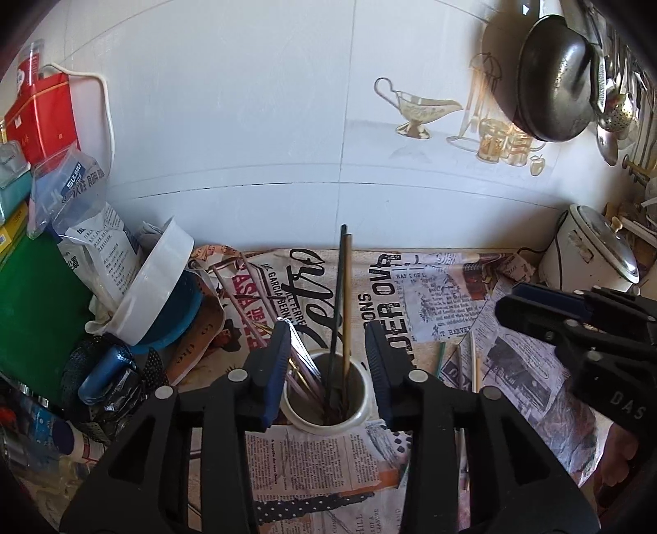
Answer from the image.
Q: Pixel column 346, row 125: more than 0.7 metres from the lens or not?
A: nope
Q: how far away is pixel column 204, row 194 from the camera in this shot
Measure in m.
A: 0.335 metres
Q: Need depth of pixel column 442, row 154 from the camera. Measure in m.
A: 0.325 metres
